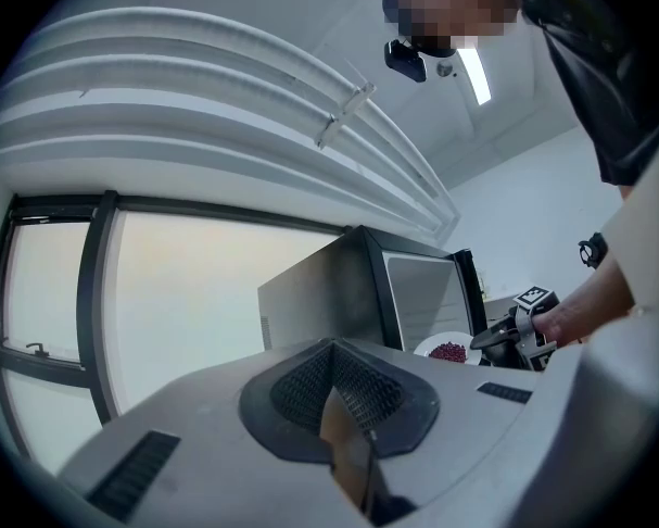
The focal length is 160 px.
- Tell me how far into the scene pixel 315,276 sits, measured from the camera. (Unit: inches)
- From where the picture was taken, pixel 315,276 is about 7.5 in away.
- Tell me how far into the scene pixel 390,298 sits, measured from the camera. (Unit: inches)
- From where the picture was taken, pixel 390,298 is about 5.3 in away.
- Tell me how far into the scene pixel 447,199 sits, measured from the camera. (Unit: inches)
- From where the picture was taken, pixel 447,199 is about 64.3 in away.
